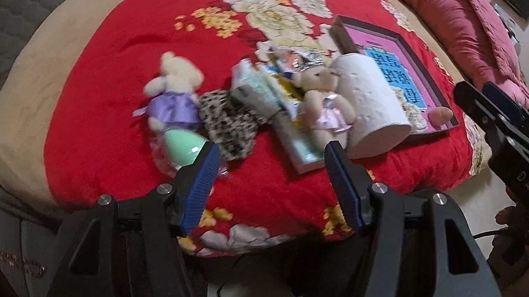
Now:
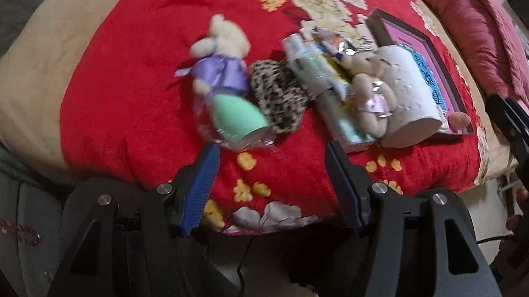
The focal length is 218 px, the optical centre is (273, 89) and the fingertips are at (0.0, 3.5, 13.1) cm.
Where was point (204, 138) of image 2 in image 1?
[161, 171]
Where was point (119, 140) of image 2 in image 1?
[93, 177]
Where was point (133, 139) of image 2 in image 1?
[105, 176]
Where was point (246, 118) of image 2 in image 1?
[193, 150]
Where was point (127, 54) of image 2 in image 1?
[93, 98]
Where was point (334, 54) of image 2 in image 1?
[284, 74]
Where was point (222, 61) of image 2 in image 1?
[171, 98]
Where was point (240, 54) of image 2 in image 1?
[190, 88]
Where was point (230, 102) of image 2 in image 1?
[179, 136]
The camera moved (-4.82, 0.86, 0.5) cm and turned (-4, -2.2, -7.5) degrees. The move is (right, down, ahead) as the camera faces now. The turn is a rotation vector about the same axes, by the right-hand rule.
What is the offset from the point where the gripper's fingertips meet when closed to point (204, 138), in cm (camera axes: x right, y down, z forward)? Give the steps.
Match in image 1: (161, 171)
Lens distortion: too large to triangulate
Depth by eye: about 18.4 cm
Right of the camera: about -6.2 cm
Down from the camera: about 4.4 cm
Offset = (right, down, depth) - fingertips = (-6.2, 4.4, 18.4) - (0.0, 3.5, 13.1) = (-6.2, 0.9, 5.3) cm
If I closed now, would that point be between the fingertips? no
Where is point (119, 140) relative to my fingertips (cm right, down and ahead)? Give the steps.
Match in image 1: (93, 177)
Lens distortion: too large to triangulate
Depth by eye: about 15.9 cm
Right of the camera: about -14.2 cm
Down from the camera: about 4.7 cm
Offset = (right, down, depth) - fingertips = (-14.2, 4.7, 15.9) - (0.0, 3.5, 13.1) = (-14.2, 1.2, 2.8) cm
If I closed now, would that point be between the fingertips? no
